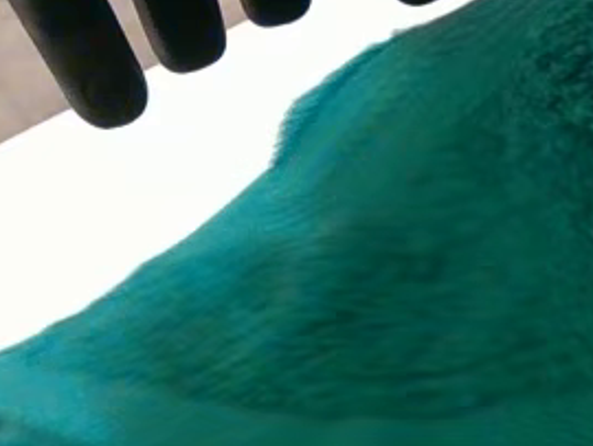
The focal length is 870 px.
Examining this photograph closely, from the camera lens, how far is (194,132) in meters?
0.413

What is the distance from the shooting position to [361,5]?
1.755 ft

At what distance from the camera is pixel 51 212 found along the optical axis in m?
0.394

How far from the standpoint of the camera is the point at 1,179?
52.8 centimetres
